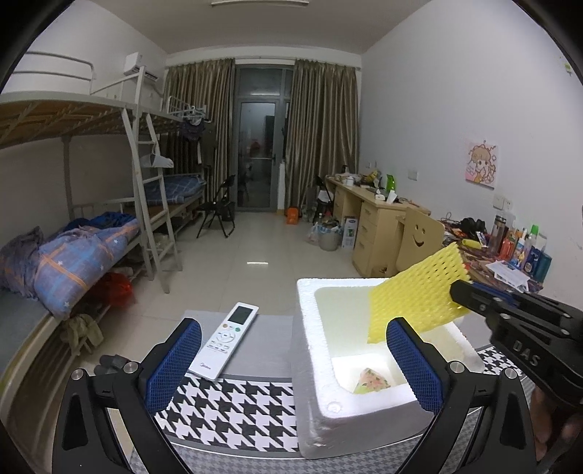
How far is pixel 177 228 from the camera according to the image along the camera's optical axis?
8.622 feet

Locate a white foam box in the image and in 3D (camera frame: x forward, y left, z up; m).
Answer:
[313, 350], at (0.175, -0.017, -0.080)

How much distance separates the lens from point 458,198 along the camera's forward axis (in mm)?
1359

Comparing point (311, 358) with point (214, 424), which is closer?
point (311, 358)

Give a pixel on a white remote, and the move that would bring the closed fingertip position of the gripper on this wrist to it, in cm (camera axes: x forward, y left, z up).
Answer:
(228, 341), offset (21.5, 10.8, -11.1)

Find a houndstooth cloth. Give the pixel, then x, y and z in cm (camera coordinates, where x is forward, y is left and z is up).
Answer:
(230, 412), at (24.5, 8.7, -21.8)

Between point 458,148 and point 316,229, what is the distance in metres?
1.771

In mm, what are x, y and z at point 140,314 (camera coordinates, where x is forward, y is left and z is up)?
(1346, 1131, -445)

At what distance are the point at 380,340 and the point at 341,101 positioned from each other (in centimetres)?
391.0

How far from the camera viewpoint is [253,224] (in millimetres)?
3272

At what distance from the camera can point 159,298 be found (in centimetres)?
154.1

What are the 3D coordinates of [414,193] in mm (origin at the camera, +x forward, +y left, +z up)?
(1983, -1231, 618)

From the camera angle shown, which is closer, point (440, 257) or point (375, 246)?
point (440, 257)

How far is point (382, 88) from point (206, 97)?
105.08 inches

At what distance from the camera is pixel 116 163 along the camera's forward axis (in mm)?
1986

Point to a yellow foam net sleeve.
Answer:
[415, 295]

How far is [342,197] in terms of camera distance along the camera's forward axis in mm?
2622

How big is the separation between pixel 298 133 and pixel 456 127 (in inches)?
98.65

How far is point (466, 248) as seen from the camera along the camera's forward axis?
2.951ft

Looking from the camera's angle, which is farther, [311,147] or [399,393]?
[311,147]

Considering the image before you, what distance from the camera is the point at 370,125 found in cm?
285.6
